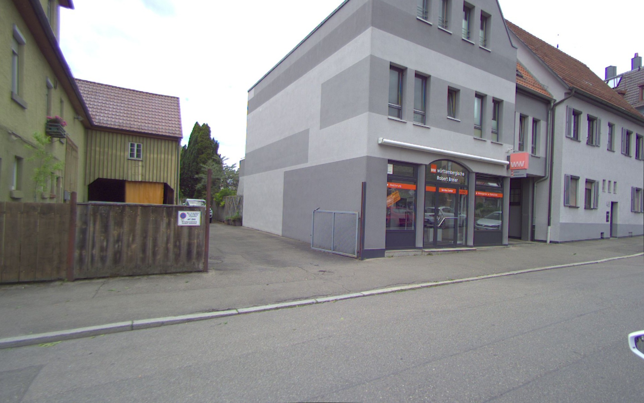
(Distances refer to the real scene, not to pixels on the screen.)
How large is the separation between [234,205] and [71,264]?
15.5m

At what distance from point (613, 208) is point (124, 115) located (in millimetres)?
29888

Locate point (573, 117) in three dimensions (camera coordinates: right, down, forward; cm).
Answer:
(1221, -406, 1619)

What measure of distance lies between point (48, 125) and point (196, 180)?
19956 mm

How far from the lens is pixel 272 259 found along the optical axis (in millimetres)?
8731

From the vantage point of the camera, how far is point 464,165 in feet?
40.0

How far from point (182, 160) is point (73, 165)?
13.7 meters

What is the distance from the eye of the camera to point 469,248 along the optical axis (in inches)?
467

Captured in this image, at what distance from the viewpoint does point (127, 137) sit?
68.3ft

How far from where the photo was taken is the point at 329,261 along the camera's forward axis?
8885 mm

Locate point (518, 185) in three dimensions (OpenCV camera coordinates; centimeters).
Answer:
(992, -92, 1686)

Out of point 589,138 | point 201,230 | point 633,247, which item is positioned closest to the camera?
point 201,230

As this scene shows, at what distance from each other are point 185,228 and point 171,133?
16.9 m

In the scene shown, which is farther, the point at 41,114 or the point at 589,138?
the point at 589,138

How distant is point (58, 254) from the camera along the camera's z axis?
6016 mm

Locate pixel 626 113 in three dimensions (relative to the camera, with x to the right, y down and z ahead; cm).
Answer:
(1712, -493, 1875)

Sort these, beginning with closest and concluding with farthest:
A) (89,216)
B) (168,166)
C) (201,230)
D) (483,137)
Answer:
(89,216) → (201,230) → (483,137) → (168,166)

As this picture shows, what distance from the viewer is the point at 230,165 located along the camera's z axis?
27009 millimetres

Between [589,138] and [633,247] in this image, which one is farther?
[589,138]

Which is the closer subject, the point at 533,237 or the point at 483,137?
the point at 483,137

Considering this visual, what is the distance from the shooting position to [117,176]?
22273mm

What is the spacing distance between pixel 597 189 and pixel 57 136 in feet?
80.8

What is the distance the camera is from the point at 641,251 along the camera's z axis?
1278 centimetres
